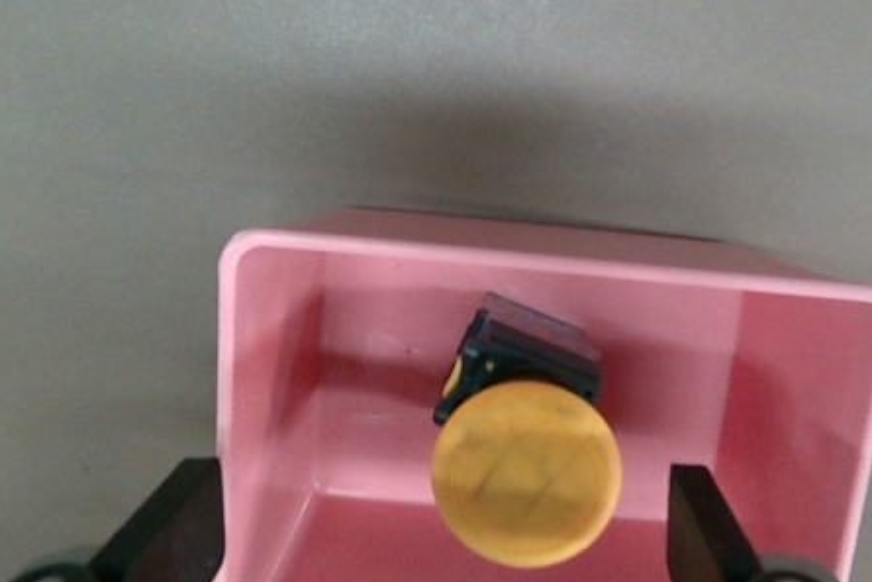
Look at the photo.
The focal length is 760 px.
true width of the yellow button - 4cm
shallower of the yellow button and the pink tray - The yellow button
